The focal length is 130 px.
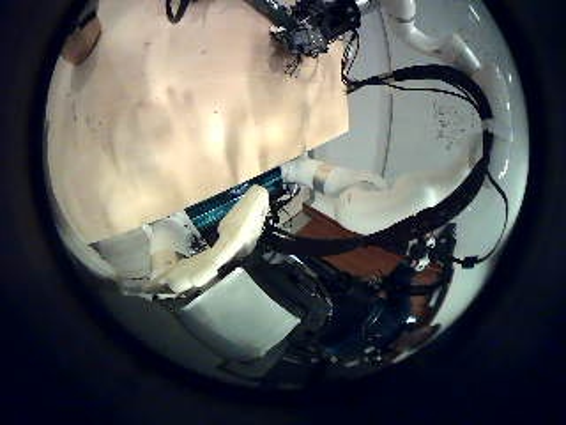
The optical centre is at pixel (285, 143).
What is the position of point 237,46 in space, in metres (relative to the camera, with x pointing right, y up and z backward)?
(-0.107, 0.219, -0.252)

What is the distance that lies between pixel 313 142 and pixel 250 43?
376mm

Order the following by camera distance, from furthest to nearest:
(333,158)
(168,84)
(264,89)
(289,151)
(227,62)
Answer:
1. (333,158)
2. (289,151)
3. (264,89)
4. (227,62)
5. (168,84)

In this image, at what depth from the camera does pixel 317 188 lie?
0.378 metres

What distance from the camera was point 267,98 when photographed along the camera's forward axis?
1.087ft

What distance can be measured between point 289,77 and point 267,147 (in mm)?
211

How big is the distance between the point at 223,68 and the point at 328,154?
1308 mm

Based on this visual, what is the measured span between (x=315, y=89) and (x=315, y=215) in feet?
5.434

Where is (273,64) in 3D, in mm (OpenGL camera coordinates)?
(-31, 208, -320)

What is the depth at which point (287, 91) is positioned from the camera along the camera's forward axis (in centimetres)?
36.7

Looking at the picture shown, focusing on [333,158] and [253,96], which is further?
[333,158]

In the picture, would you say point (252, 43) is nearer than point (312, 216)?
Yes

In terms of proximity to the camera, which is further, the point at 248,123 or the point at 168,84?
the point at 248,123

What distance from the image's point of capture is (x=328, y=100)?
1.658ft

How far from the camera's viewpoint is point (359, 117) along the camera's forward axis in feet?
3.366

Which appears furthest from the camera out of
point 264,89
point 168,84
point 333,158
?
point 333,158

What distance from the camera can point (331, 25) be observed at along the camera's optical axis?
0.259 m

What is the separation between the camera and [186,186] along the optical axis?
0.241 metres

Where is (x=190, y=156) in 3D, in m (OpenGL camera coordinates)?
(-0.195, -0.027, -0.239)

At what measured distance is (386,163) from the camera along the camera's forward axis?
0.945m

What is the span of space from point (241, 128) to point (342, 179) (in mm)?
281

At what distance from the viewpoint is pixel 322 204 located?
165.3 cm

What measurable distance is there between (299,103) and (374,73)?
86.5 cm
